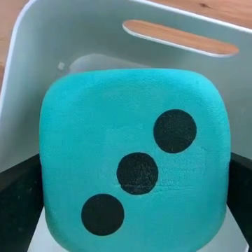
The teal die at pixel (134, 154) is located 2.3 cm from the end effector's fingertips.
